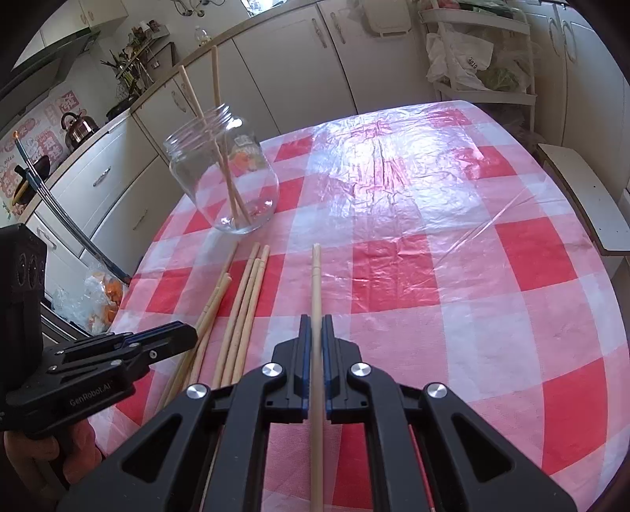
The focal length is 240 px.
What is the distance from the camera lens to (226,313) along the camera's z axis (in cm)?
17.7

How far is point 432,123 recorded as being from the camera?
24.4cm

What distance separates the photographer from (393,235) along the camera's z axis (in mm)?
167

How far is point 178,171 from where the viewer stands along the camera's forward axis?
170 mm

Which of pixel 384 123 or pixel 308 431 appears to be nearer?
pixel 308 431

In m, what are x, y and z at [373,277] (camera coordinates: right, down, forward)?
(0.036, 0.009, 0.153)

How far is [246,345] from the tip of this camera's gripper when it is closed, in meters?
0.057

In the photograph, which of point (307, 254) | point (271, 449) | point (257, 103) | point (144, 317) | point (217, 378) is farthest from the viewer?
point (257, 103)

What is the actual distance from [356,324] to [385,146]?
204mm

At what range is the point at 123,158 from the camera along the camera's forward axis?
0.871m

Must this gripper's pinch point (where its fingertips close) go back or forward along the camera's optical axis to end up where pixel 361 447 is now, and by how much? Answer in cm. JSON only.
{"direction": "back", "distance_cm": 3.5}

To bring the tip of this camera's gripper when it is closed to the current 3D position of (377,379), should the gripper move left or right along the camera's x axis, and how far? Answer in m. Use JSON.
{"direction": "right", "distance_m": 0.019}

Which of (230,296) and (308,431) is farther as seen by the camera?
(230,296)

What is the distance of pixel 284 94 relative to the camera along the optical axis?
827mm

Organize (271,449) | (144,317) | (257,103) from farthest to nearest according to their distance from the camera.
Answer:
(257,103)
(144,317)
(271,449)

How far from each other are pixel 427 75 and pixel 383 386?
0.902 m

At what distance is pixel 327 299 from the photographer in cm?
15.5

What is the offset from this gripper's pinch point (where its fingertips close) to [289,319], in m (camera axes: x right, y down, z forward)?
(-0.019, 0.000, 0.025)

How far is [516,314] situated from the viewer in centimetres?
10.0

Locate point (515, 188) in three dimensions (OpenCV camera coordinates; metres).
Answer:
(0.170, -0.064, 0.147)

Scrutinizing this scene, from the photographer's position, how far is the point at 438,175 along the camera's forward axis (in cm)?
18.7

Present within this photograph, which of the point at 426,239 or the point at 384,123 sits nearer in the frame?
the point at 426,239

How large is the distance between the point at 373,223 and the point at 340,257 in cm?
3.8

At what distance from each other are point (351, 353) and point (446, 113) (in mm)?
333

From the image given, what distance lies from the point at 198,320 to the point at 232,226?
0.310 feet

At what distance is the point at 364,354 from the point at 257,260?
0.378ft

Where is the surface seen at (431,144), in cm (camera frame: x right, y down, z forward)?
(12.4, -12.8, 21.8)
